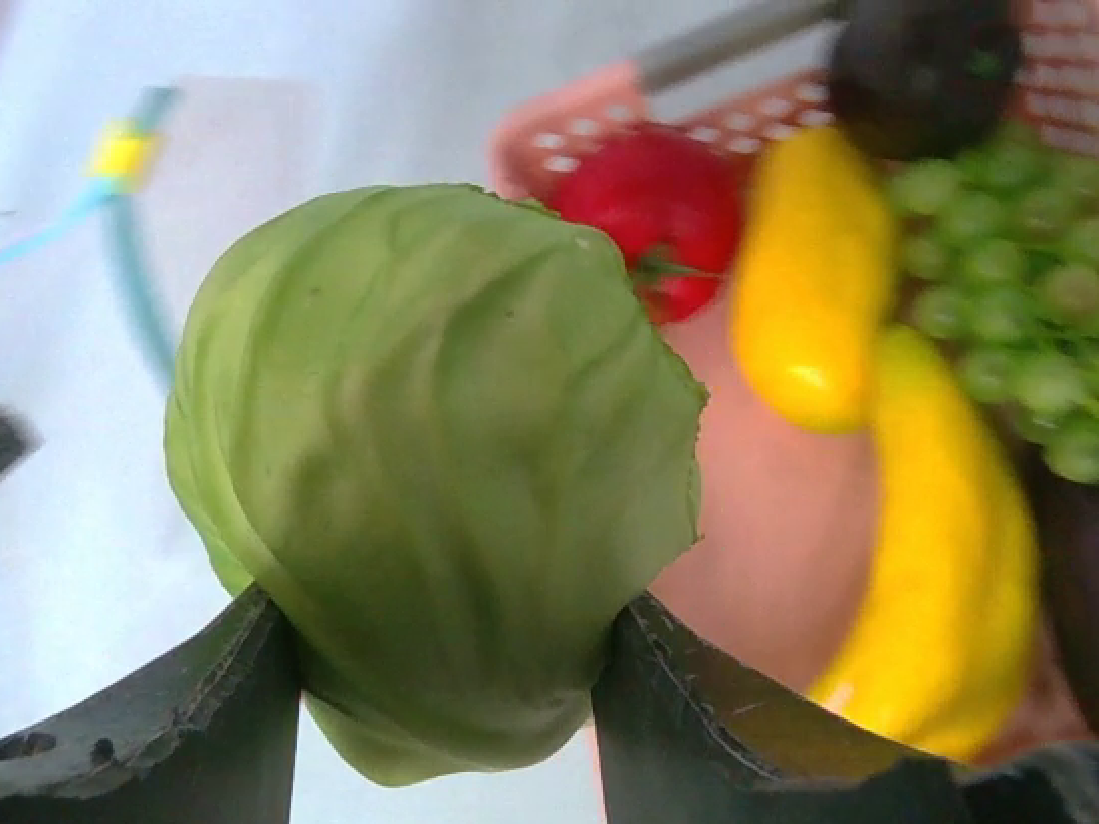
If an editor dragged the two together until they overlapped, respecting occlusion by depth, which of the red fruit at (651, 189) or the pale green cabbage would stay fully visible? Return JSON. -> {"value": "the pale green cabbage"}
If someone at the camera is told to take the leftmost of the two, which do they pick, the red fruit at (651, 189) or the pale green cabbage? Return JSON. -> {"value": "the pale green cabbage"}
If this photo were flipped top-to-bottom, would the pale green cabbage be to the left or right of the red fruit at (651, 189)? Return JSON. -> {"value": "left"}
Would `dist(the pale green cabbage) < dist(the red fruit at (651, 189))` evaluate to true, with dist measured from the camera? Return JSON. -> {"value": "yes"}
